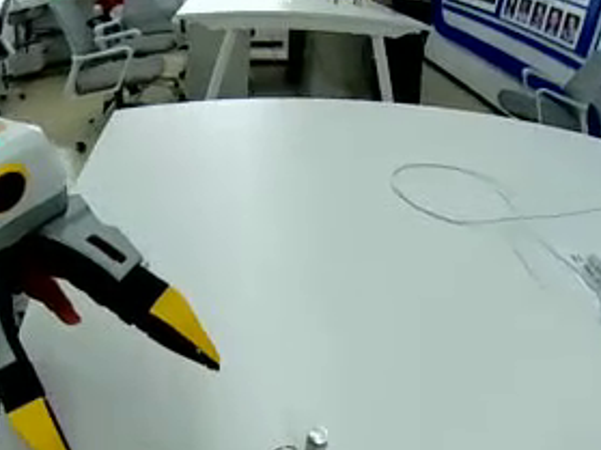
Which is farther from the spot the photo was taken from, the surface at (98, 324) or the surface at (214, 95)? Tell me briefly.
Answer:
The more distant is the surface at (214, 95).
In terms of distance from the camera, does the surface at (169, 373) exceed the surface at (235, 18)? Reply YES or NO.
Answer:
NO
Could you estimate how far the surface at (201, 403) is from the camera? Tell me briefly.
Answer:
Maybe 290 mm.
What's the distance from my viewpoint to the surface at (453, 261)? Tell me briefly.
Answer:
It's 446 mm away.
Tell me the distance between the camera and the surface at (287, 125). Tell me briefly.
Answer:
703 mm from the camera.
